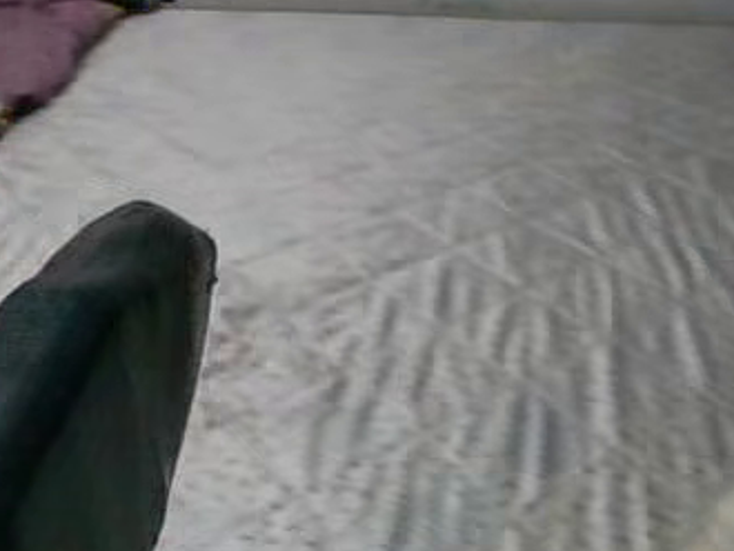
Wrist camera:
From where the picture was taken, the spot at pixel x=577, y=505 is about 570 mm away.
Measured from the camera, the spot at pixel x=492, y=465 is 601 mm away.
The Euclidean distance from the spot at pixel x=434, y=156 to the spot at pixel x=577, y=505 measures 506 mm.
From the lens, the spot at pixel x=421, y=443 is about 623 mm away.
The distance from the camera to the spot at pixel x=434, y=156 is 991 mm.
The spot at pixel x=510, y=109 lies at roughly 1092 mm from the camera.
The spot at pixel x=492, y=463 is at a depth of 603 mm.
Measured point to point, the spot at pixel x=492, y=463 and the spot at pixel x=492, y=465 are 2 mm apart.
